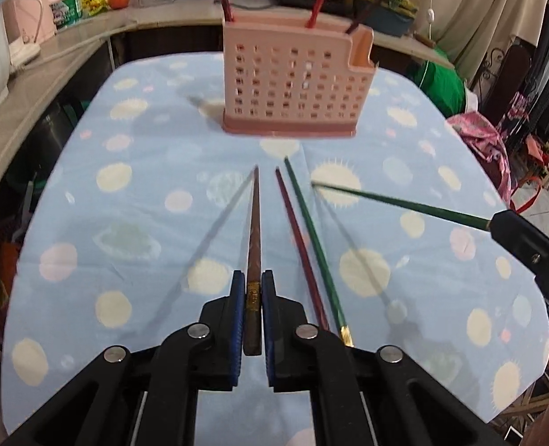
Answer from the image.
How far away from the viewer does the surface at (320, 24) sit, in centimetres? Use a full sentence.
The photo places the surface at (320, 24) at a depth of 27.0 centimeters.

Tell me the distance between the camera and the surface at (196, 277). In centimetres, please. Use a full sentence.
In this image, the depth of the surface at (196, 277) is roughly 22.8 centimeters.

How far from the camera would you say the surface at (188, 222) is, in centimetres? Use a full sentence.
The photo places the surface at (188, 222) at a depth of 25.6 centimeters.

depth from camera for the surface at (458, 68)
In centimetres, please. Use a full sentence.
The surface at (458, 68) is at a depth of 106.2 centimeters.

